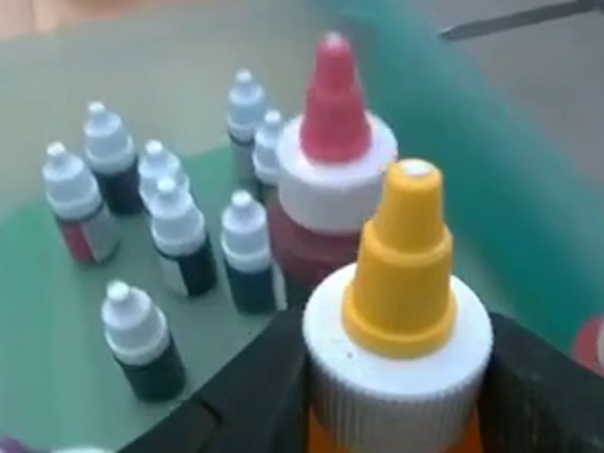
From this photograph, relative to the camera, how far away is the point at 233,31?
27.1 cm

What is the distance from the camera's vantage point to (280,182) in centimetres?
14.8

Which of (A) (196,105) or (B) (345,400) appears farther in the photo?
(A) (196,105)

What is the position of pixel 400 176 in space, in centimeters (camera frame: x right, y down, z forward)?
(1.2, -0.6, 7.9)

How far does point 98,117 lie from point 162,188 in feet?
0.166

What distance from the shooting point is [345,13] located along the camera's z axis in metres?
0.275

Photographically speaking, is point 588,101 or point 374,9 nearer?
point 374,9

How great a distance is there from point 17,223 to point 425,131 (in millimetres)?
170

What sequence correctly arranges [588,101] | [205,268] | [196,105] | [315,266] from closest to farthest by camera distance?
[315,266]
[205,268]
[196,105]
[588,101]

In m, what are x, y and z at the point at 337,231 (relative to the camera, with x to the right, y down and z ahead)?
(0.008, 0.001, 0.146)

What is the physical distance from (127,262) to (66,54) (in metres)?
0.082

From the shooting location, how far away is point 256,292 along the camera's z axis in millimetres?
226

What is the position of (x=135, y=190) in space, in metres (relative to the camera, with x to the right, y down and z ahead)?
(-0.067, -0.014, 0.268)

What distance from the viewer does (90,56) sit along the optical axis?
25.8 centimetres

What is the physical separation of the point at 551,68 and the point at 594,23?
11.47 inches

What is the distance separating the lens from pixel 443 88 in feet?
0.755

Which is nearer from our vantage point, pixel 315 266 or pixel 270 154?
pixel 315 266

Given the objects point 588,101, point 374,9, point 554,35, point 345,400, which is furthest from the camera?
point 554,35

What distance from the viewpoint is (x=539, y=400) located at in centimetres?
7.3

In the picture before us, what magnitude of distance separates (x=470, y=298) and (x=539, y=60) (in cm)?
189.7

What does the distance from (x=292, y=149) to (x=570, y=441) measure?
3.69 inches

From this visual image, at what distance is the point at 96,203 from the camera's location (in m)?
0.241

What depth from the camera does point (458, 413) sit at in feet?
0.288
